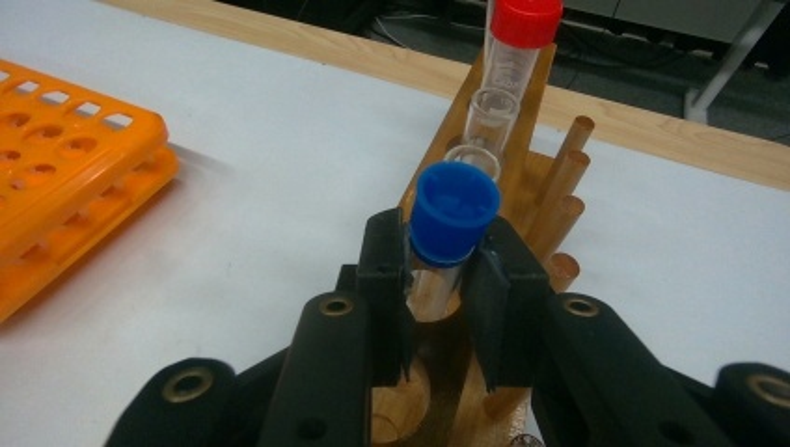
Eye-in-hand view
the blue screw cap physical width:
0.5 inches
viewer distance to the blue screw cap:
2.8 inches
